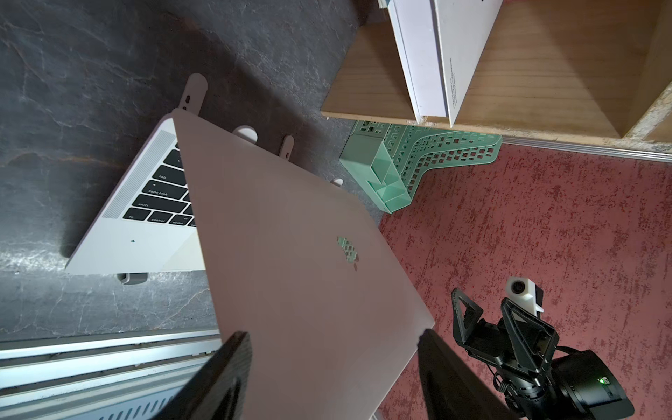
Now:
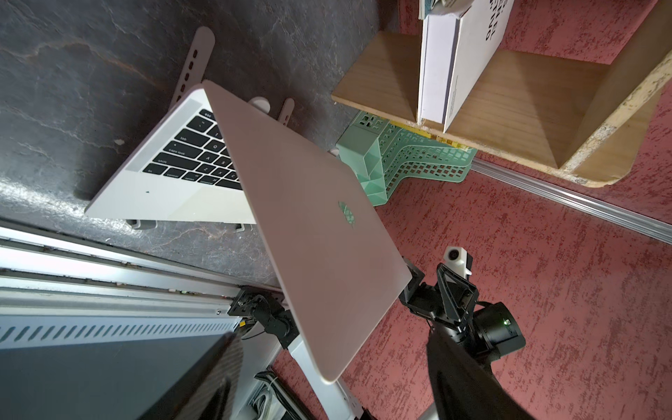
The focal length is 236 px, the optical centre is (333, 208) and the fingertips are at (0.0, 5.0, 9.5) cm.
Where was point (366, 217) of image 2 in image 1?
[373, 250]
